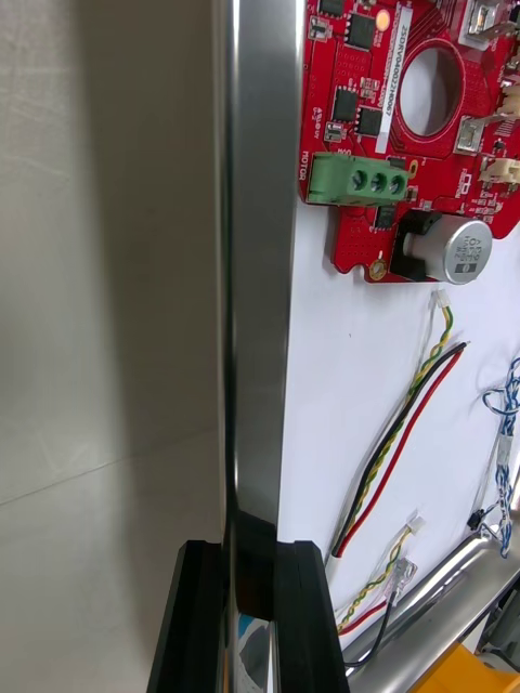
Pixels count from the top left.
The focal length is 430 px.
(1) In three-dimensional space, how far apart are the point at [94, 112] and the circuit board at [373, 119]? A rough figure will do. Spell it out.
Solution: eight centimetres
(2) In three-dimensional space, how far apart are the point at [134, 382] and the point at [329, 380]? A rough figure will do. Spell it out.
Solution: eight centimetres
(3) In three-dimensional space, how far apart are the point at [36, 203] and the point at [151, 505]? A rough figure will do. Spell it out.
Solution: nine centimetres
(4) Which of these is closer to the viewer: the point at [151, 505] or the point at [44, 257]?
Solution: the point at [44, 257]
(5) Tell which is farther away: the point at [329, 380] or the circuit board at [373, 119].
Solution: the point at [329, 380]
